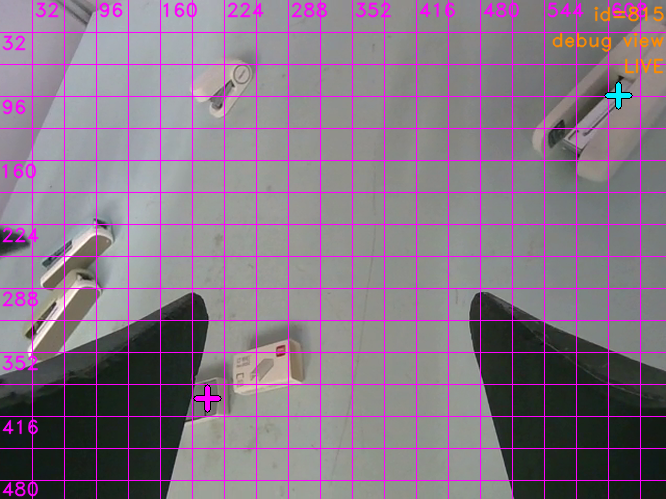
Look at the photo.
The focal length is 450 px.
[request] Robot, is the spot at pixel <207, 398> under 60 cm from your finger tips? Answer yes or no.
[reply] yes
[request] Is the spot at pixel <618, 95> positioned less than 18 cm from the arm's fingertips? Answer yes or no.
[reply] no
